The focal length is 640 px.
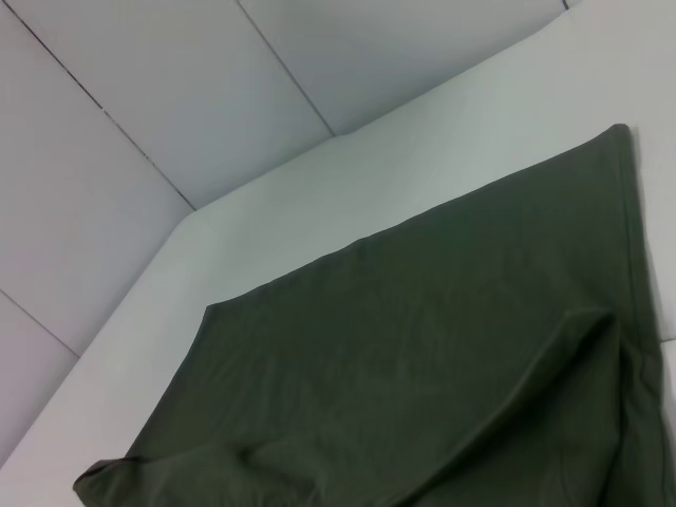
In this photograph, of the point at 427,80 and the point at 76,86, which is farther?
the point at 76,86

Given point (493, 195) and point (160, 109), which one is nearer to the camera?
point (493, 195)

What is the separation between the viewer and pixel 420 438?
1.401 feet

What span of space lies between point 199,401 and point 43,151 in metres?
0.632

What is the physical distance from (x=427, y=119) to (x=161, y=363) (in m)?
0.475

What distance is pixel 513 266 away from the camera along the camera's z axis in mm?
504

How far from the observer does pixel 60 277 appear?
1.058 meters

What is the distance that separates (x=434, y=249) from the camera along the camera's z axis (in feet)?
1.964

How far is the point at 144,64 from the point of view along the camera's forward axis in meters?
1.082

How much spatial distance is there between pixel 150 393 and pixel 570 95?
57.7cm

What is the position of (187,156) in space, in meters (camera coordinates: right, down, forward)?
(-0.293, -0.185, 1.203)

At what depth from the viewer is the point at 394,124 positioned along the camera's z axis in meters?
0.942

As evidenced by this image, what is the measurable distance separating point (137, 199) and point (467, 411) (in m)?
0.946

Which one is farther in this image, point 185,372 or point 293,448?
point 185,372

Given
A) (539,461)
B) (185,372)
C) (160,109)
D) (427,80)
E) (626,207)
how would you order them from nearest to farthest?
(539,461) < (626,207) < (185,372) < (427,80) < (160,109)

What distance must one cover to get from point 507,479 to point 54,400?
2.627 ft

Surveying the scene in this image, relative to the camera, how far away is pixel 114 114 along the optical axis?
118.0 centimetres

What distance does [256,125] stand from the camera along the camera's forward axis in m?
1.105

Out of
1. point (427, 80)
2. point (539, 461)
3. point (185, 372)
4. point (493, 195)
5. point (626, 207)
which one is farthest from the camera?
point (427, 80)

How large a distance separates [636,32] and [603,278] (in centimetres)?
37.8

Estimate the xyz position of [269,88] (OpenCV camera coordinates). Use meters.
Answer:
(-0.120, -0.272, 1.045)

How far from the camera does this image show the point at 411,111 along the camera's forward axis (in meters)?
0.936

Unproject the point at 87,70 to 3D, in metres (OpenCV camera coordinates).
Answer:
(-0.447, -0.323, 1.125)
